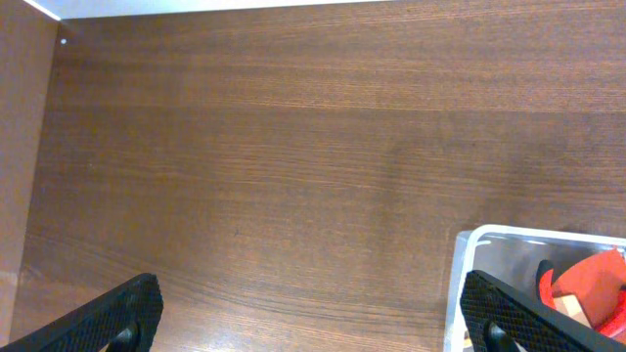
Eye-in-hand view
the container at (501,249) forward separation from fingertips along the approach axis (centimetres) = 21.5
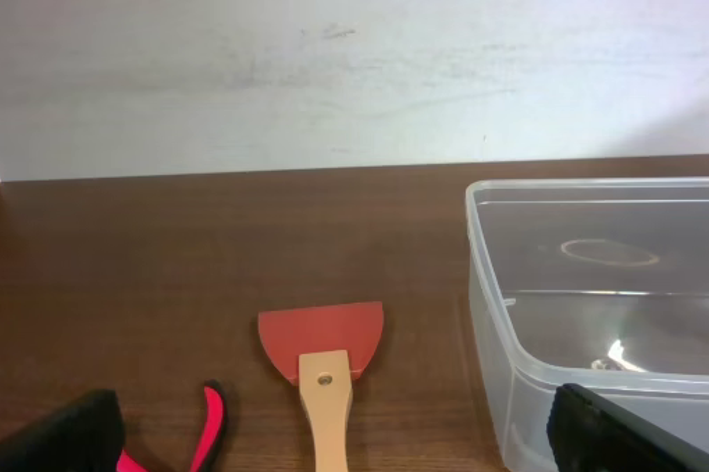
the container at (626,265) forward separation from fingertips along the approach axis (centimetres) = 23.2
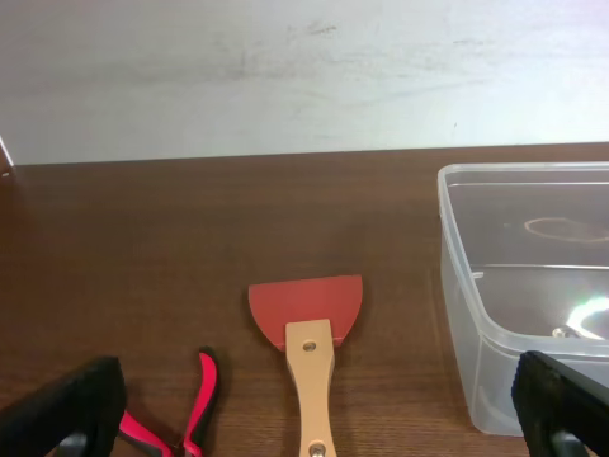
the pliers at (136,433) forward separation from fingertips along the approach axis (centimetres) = 9.9
